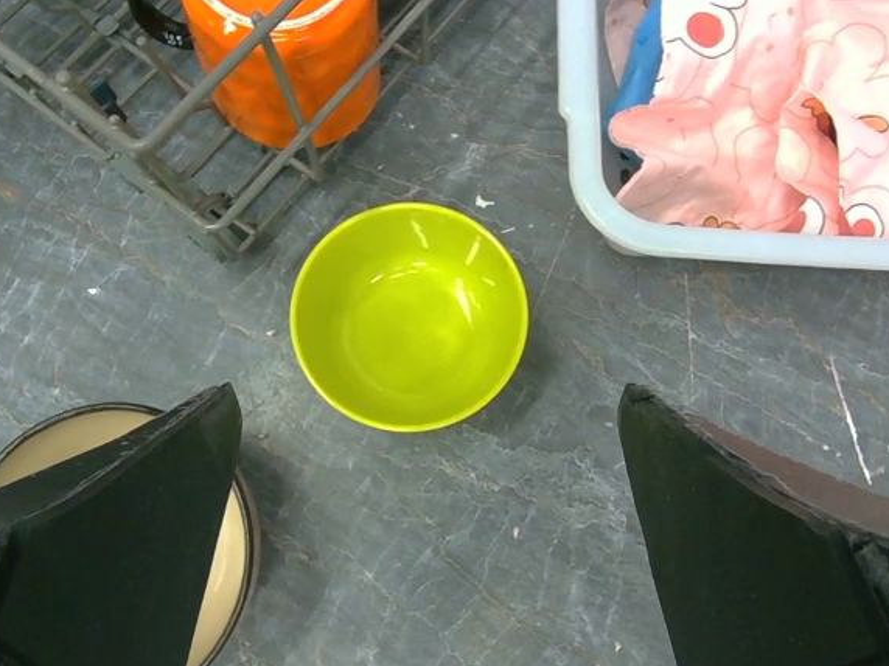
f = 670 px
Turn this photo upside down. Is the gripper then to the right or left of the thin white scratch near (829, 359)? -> right
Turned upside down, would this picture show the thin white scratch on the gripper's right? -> no
